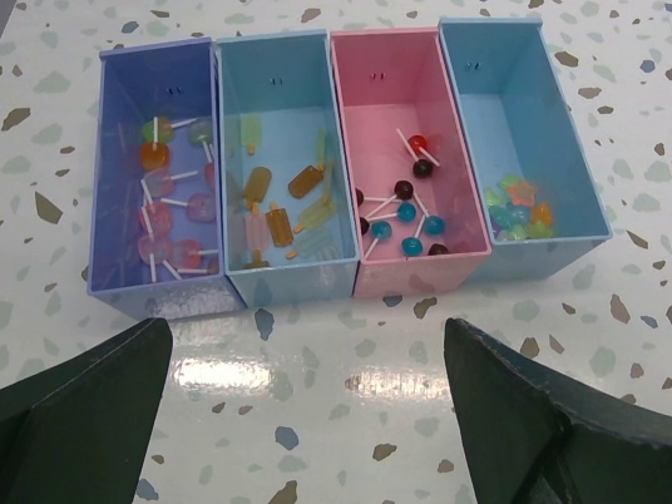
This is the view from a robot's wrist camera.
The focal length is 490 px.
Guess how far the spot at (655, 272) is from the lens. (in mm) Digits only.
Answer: 348
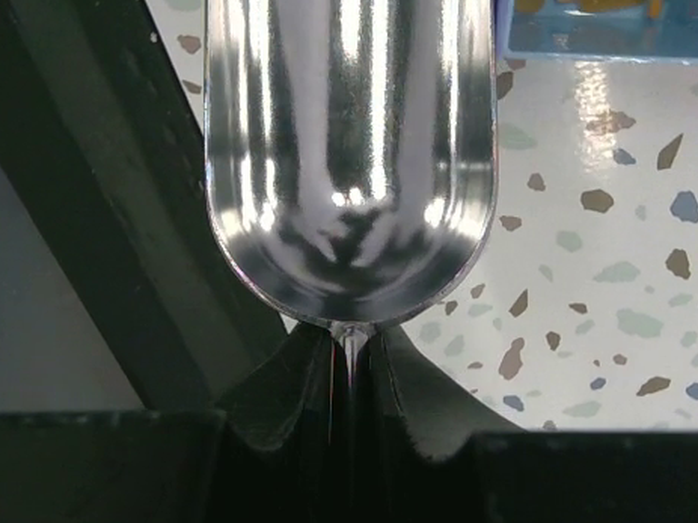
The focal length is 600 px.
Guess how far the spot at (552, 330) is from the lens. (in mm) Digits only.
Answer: 328
